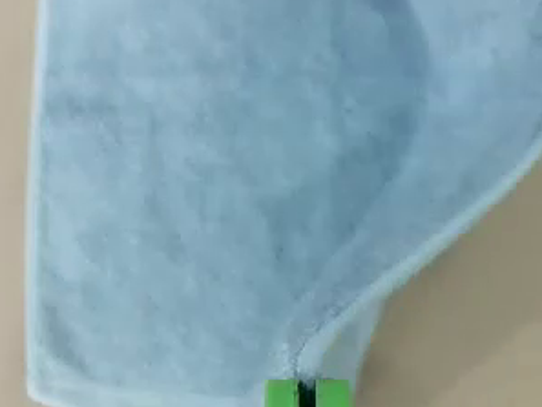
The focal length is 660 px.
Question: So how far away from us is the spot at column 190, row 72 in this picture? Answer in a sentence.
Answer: It's 32.8 centimeters away.

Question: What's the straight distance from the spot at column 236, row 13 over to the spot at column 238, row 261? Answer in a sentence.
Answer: That's roughly 12.3 centimeters.

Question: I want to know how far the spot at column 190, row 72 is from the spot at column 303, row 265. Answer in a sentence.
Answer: That's roughly 11.2 centimeters.

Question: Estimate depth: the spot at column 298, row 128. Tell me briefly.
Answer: Depth: 31.3 centimeters.

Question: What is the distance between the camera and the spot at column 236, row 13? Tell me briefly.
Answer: About 32.2 centimeters from the camera.

